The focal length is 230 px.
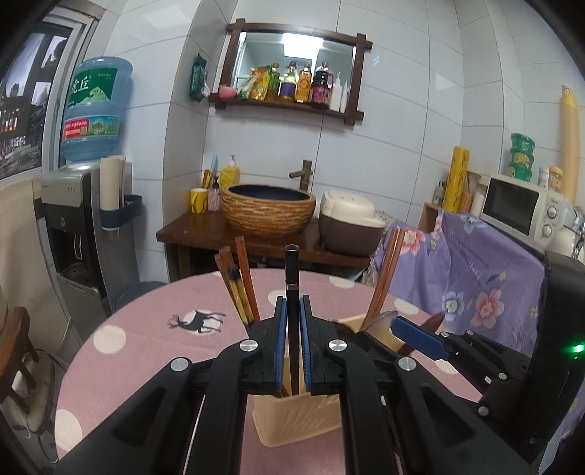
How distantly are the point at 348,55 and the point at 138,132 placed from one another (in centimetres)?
107.3

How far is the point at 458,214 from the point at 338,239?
691 millimetres

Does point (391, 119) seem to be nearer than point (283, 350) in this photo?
No

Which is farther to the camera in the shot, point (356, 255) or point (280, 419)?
point (356, 255)

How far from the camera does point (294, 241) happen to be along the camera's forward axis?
0.81m

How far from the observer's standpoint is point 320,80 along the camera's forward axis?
0.82 meters

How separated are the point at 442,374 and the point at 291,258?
0.41 m

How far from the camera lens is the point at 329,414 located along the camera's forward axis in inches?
6.92

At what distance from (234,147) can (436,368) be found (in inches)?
46.03

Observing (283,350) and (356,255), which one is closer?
(283,350)

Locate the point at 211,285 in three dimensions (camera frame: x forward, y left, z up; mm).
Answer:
(482, 185, -92)

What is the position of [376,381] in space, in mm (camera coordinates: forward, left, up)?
(57, -26, -42)

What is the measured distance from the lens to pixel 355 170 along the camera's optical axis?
109.4 cm

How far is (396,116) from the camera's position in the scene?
0.97 meters

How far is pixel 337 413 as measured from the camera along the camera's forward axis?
0.18m

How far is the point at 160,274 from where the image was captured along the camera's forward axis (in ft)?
2.79

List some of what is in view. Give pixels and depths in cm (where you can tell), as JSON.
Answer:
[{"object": "holder", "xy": [298, 420], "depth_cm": 15.9}, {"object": "round pink dotted table", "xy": [153, 339], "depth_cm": 30.3}, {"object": "black chopstick", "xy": [291, 277], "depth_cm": 11.0}, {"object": "metal spoon", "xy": [384, 322]}]

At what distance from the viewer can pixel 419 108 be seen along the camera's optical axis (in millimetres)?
942
